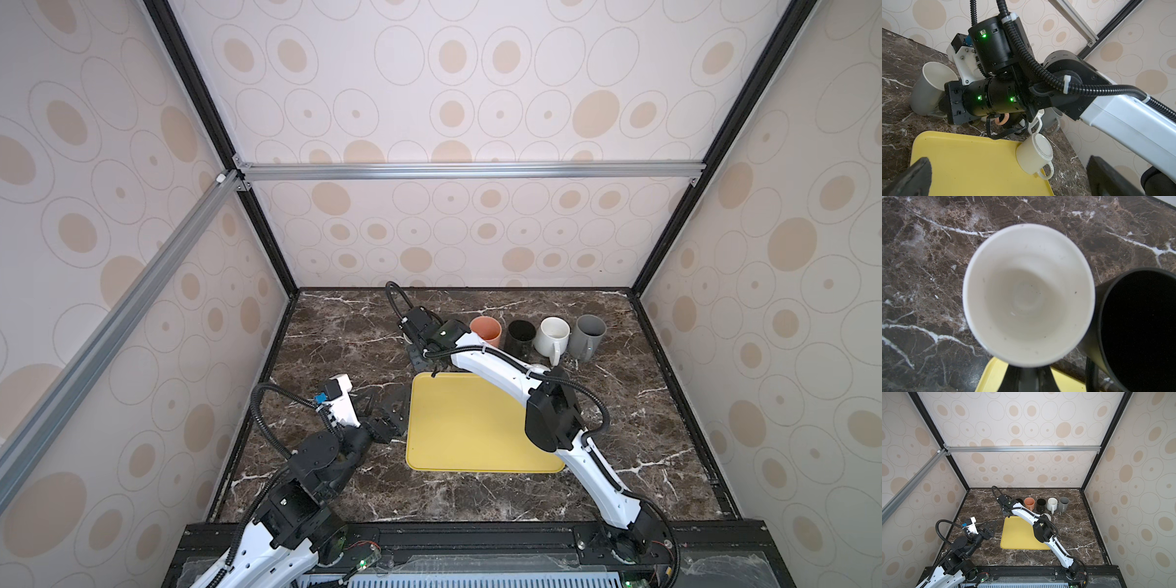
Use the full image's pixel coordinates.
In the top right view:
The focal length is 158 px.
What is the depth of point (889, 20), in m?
0.518
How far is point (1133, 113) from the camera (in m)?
0.170
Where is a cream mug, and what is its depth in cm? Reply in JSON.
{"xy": [1035, 154], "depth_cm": 43.2}
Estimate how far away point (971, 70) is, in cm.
28.6
